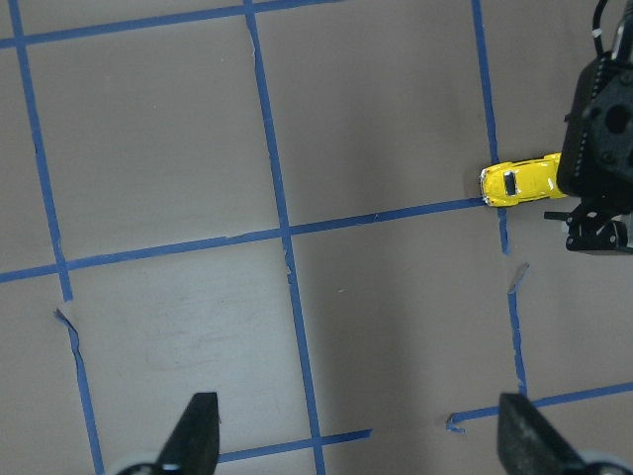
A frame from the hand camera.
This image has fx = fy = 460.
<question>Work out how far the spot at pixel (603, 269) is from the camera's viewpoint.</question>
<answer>51.9 centimeters</answer>
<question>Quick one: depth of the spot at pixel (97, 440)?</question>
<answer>50.1 centimeters</answer>
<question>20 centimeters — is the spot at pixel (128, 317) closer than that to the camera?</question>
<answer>no</answer>
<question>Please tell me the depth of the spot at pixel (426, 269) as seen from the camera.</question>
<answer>50.8 centimeters</answer>
